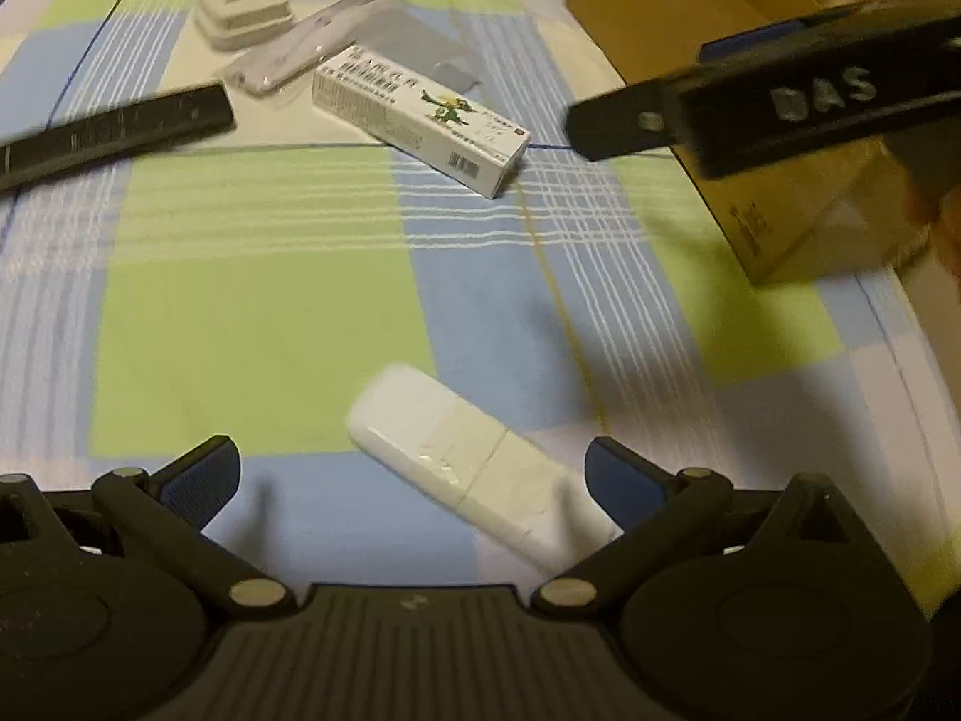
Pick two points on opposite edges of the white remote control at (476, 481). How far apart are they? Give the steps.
Physical span ≈ 3.7 cm
Opposite edges: (456, 513), (509, 431)
Span in pixels = √((509 − 456)² + (513 − 431)²) = 98 px
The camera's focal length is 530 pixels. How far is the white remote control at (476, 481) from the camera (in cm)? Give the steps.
Depth = focal length × physical span / span in pixels = 530 × 3.7 / 98 = 20.0 cm
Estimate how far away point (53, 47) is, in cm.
29.7
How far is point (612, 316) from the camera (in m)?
0.25
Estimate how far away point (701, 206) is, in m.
0.32
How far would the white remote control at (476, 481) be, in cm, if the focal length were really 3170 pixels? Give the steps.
Depth = focal length × physical span / span in pixels = 3170 × 3.7 / 98 = 119.7 cm
